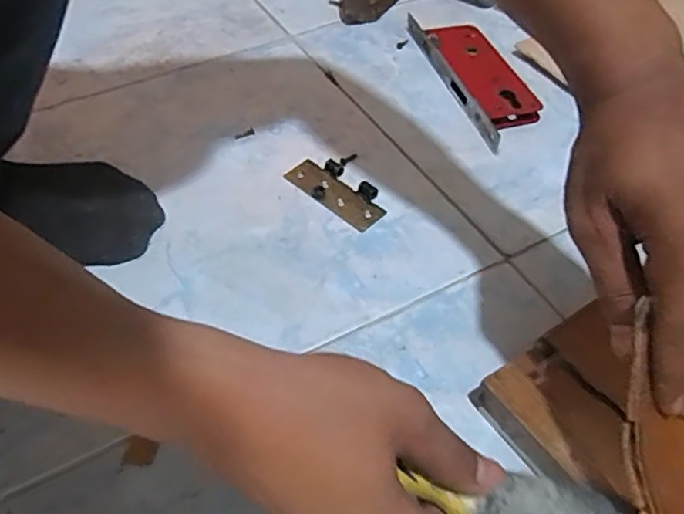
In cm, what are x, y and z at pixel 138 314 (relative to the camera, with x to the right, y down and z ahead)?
(-7.8, 2.2, 23.4)

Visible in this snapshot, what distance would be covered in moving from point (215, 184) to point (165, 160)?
0.060 m

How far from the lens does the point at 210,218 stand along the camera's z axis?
0.515 m

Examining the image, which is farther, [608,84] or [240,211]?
[240,211]

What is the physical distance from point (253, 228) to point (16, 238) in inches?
10.68

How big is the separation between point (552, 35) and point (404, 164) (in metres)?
0.249

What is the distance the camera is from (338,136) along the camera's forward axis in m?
0.583

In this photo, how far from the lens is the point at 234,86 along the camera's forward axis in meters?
0.640

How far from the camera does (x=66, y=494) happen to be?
0.356 m

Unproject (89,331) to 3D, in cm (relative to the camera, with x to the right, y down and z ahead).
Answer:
(-9.2, 2.7, 22.2)

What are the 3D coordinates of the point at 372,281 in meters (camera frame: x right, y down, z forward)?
(0.024, 0.019, 0.465)

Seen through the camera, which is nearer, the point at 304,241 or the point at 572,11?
the point at 572,11

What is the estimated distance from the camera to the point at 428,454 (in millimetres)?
259

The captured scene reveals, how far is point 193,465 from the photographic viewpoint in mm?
365

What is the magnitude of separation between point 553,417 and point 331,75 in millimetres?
435

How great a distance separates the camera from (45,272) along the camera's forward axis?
23.5 centimetres

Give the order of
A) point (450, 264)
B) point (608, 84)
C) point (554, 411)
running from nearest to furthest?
point (608, 84) → point (554, 411) → point (450, 264)

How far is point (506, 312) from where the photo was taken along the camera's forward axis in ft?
1.446

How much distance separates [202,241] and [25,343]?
0.292m

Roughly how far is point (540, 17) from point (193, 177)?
339 millimetres

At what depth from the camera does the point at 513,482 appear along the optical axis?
0.989ft

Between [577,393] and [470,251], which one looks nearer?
[577,393]

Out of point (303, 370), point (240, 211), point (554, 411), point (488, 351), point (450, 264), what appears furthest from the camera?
point (240, 211)
